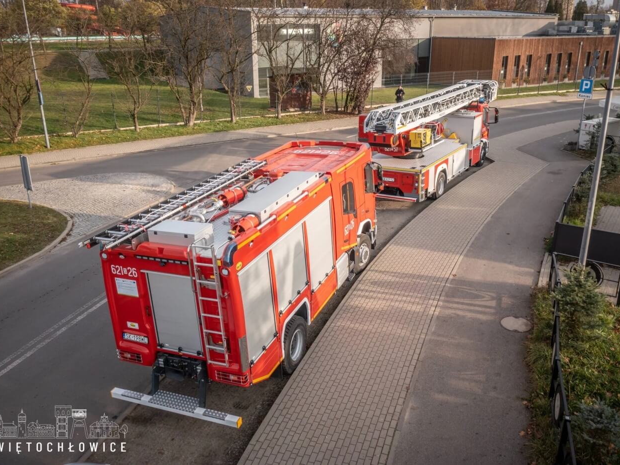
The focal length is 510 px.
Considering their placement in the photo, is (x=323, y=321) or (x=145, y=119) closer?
(x=323, y=321)

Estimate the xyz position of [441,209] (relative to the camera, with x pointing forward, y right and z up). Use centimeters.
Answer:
(1656, 432, 74)

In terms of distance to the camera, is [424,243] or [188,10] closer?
[424,243]

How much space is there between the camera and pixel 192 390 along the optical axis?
8361 millimetres

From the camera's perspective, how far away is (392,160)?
56.7ft

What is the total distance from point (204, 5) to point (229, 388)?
1042 inches

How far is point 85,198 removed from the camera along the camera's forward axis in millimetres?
18229

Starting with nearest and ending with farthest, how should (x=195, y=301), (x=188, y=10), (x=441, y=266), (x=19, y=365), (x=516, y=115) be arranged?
(x=195, y=301) < (x=19, y=365) < (x=441, y=266) < (x=188, y=10) < (x=516, y=115)

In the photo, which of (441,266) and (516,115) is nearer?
(441,266)

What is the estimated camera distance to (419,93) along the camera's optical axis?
4341 centimetres

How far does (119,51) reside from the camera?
27.7 metres

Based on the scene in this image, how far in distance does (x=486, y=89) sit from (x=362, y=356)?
17123 mm

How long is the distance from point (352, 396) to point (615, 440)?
3656mm

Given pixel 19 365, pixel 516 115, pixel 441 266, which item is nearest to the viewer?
pixel 19 365

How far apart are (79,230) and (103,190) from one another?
13.5 feet

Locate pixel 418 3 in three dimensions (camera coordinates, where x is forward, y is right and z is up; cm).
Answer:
(7668, 1651, 3476)

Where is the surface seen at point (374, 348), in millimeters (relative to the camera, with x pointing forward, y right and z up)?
(9329, 1197, -2127)

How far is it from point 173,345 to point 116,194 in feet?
41.4

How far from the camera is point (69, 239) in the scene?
581 inches

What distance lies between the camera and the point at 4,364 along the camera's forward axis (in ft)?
30.4

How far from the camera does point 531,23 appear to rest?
184 feet

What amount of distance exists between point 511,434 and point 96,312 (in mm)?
8473

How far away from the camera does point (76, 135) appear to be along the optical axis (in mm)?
26754
